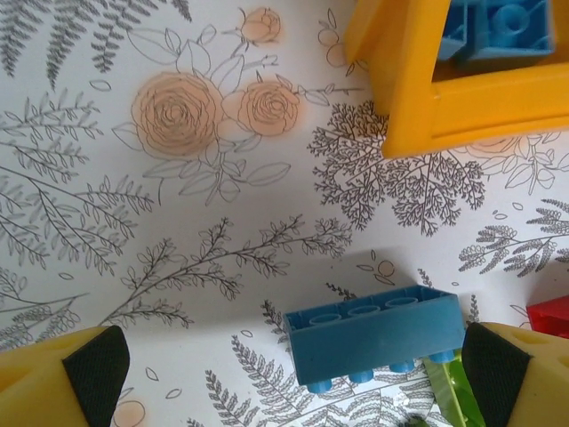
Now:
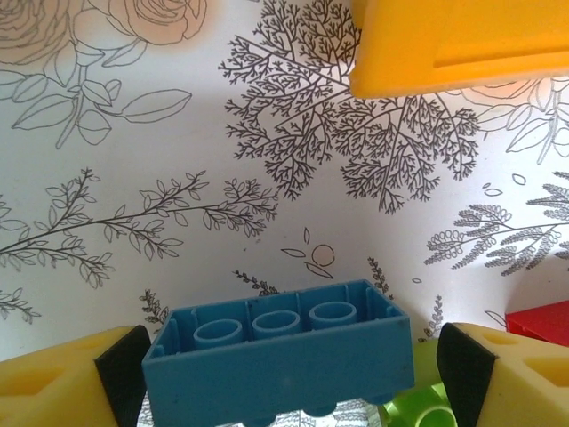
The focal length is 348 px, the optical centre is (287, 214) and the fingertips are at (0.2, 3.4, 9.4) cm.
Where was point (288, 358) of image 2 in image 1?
[382, 325]
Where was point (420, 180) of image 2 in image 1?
[448, 211]
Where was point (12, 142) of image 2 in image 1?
[178, 203]
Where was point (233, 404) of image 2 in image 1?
[347, 360]
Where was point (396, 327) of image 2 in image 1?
[449, 302]
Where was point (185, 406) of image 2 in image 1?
[318, 361]
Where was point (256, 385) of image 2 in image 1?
[363, 345]
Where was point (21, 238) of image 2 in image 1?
[182, 267]
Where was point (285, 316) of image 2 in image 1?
[369, 308]
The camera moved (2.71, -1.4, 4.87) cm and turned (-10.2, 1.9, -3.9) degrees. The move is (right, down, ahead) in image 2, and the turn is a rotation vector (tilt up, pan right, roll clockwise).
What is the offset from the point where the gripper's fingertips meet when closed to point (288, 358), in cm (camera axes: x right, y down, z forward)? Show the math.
Same point in image 1: (382, 325)
Lens distortion: small
Corrected for the turn = (382, 325) rotated by (10.2, -1.9, 3.9) degrees = (361, 265)
Shift in y = 265 - 358 = -93 px
Pixels from centre = 265 - 214 = 51 px
Depth = (focal length * move down - pixels from centre * move ahead) / shift = (348 * (-1.4) - 51 * 4.87) / (-93) = (-487.2 - 248.37) / (-93) = -735.57 / (-93) = 7.9 cm
Right of the camera = (x - centre x) * depth / focal length = (288 - 287) * 7.9 / 348 = 0.0 cm
Down from the camera = (y - centre y) * depth / focal length = (358 - 214) * 7.9 / 348 = 3.3 cm
From the fingertips = (right, down, depth) - fingertips = (0.0, 3.3, 7.9) - (0.2, 3.4, 9.4) = (-0.2, -0.1, -1.5) cm
Between the fingers? yes
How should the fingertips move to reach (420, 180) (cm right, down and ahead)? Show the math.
Same point in image 1: (448, 211)
Lens distortion: small
Corrected for the turn = (448, 211) rotated by (10.2, -1.9, 3.9) degrees = (438, 160)
Shift in y = 160 - 180 = -20 px
Pixels from centre = 160 - 214 = -54 px
Depth = (focal length * move down - pixels from centre * move ahead) / shift = (348 * (-1.4) - (-54) * 4.87) / (-20) = (-487.2 - (-262.98)) / (-20) = -224.22 / (-20) = 11.2 cm
Right of the camera = (x - centre x) * depth / focal length = (420 - 287) * 11.2 / 348 = 4.3 cm
Down from the camera = (y - centre y) * depth / focal length = (180 - 214) * 11.2 / 348 = -1.1 cm
From the fingertips = (right, down, depth) - fingertips = (4.3, -1.1, 11.2) - (0.2, 3.4, 9.4) = (4.1, -4.5, 1.8) cm
Between the fingers? no
